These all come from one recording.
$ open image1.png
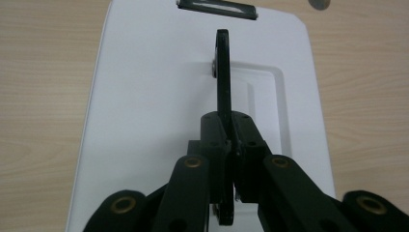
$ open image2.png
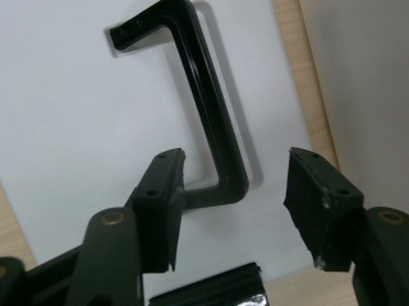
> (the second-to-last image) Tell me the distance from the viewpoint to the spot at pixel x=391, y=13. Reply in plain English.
Its depth is about 412 millimeters.
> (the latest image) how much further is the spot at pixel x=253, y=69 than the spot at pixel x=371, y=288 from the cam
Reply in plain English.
The spot at pixel x=253, y=69 sits 92 millimeters further back.
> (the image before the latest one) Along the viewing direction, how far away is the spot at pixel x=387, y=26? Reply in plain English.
Close to 409 millimeters.
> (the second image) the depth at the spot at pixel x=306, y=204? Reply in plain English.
Roughly 87 millimeters.
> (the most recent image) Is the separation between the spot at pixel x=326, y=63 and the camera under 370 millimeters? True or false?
True.
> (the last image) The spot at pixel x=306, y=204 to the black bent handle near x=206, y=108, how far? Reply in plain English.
roughly 68 millimeters
